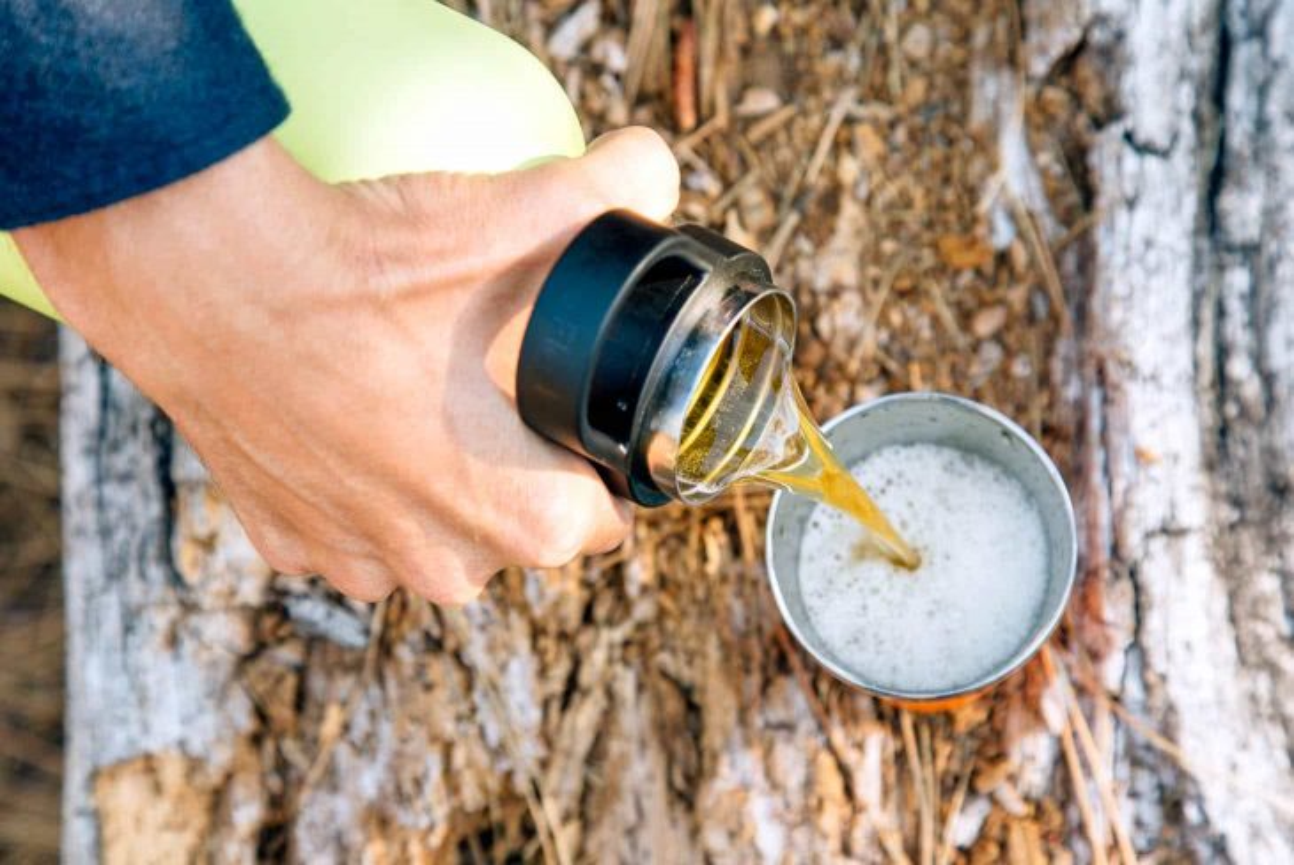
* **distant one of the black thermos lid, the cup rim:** the cup rim
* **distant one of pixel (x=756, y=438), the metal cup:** the metal cup
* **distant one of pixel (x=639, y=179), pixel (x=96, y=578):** pixel (x=96, y=578)
